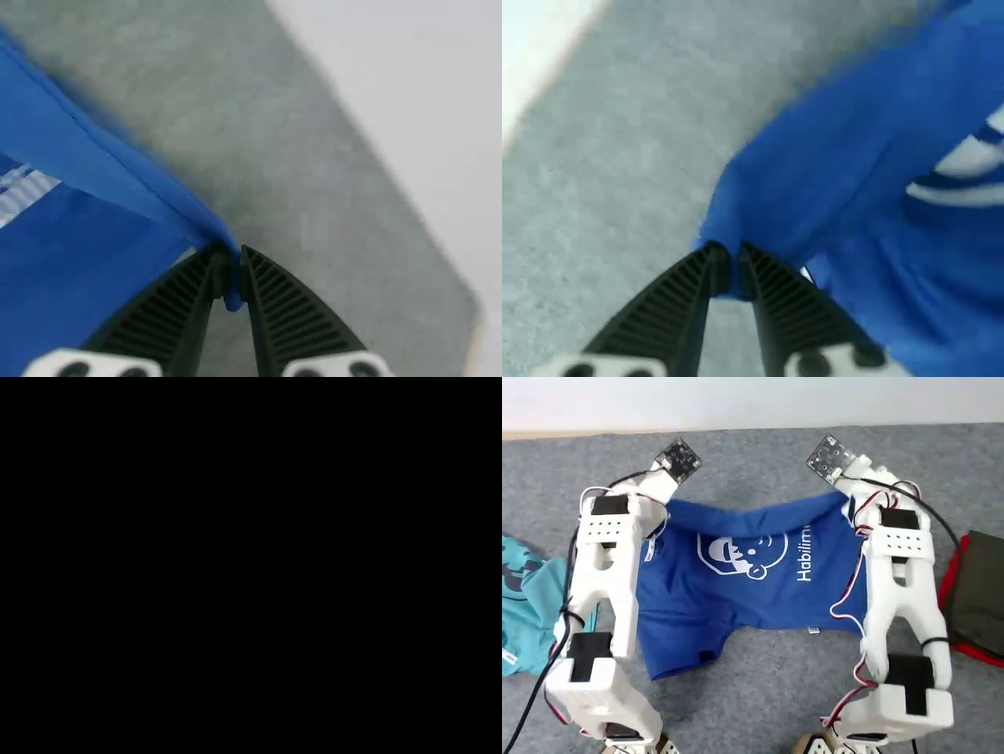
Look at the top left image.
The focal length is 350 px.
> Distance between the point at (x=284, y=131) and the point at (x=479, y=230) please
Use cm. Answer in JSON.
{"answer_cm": 27.1}
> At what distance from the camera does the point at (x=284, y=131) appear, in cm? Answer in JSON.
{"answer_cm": 30.0}
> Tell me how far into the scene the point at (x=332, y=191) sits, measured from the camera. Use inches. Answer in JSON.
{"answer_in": 13.0}
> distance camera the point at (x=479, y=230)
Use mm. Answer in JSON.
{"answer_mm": 405}
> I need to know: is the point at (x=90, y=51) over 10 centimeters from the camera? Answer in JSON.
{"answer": true}
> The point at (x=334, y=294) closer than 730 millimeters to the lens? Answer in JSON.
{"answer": true}
